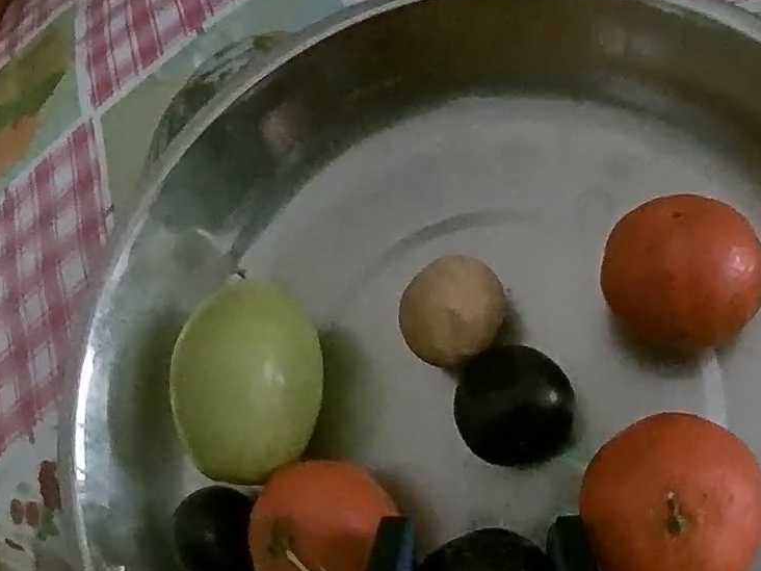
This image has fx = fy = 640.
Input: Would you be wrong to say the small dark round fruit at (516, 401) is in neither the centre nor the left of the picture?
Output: no
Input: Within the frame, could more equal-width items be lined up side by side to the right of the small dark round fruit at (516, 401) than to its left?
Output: no
